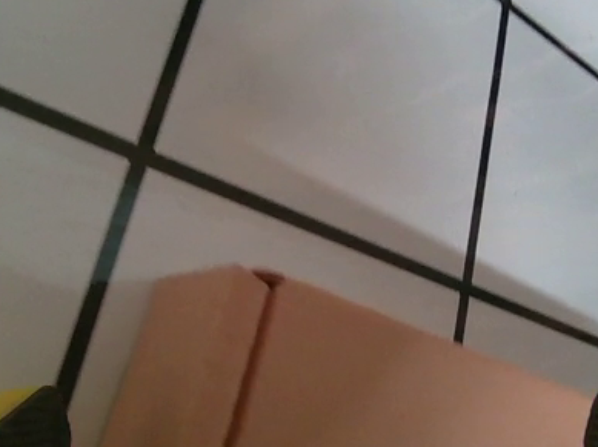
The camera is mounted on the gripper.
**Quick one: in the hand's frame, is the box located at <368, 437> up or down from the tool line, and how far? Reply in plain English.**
Estimate: 8mm down.

